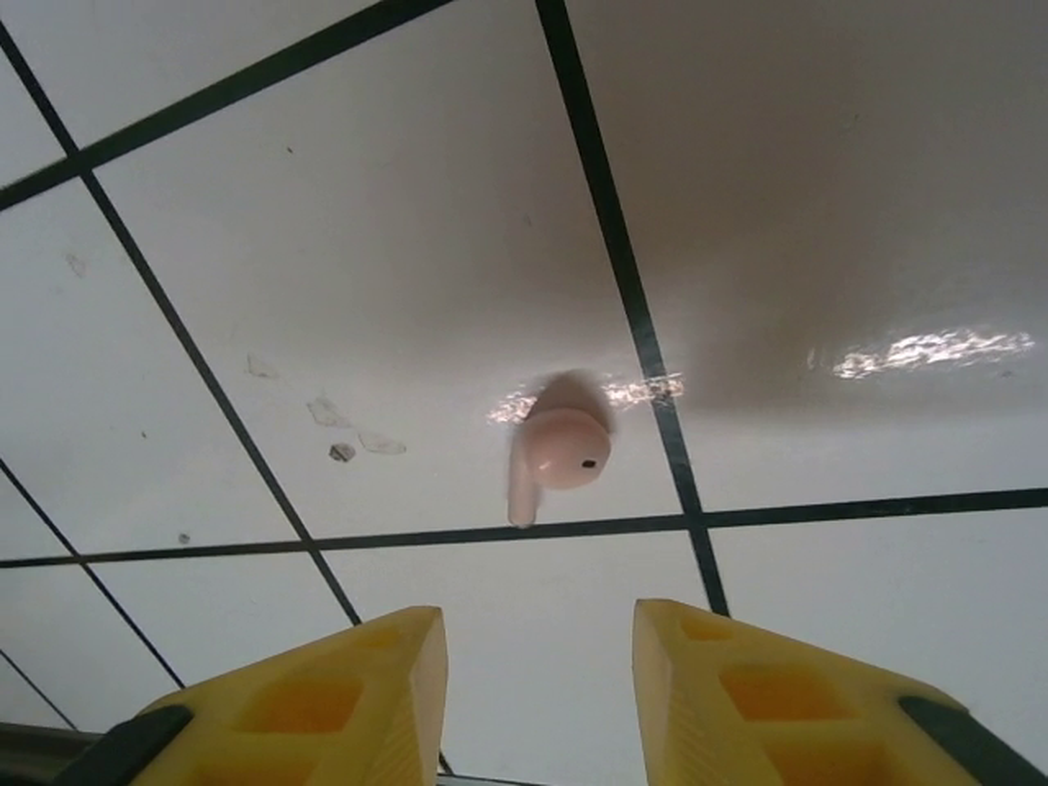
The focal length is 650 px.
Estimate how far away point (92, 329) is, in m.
0.151
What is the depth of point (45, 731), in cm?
30.7
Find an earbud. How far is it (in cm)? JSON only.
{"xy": [562, 449], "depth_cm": 11.6}
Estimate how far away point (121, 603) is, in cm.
21.7
